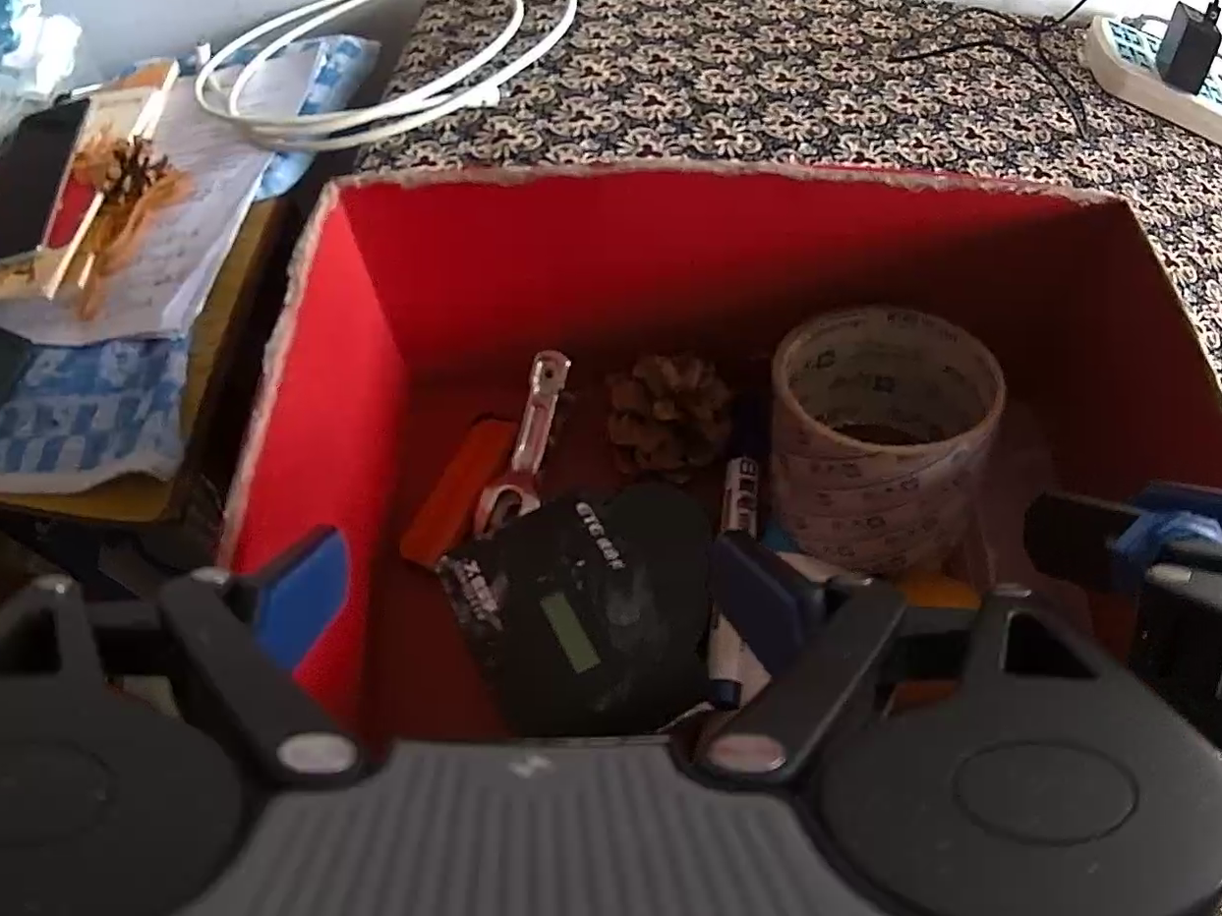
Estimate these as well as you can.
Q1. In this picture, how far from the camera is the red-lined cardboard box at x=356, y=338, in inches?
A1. 9.7 inches

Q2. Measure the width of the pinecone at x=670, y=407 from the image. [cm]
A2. 4.9 centimetres

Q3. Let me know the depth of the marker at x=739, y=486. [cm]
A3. 26.6 centimetres

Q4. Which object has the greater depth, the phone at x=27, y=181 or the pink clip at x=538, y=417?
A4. The phone

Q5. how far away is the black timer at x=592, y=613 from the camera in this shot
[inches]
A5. 8.9 inches

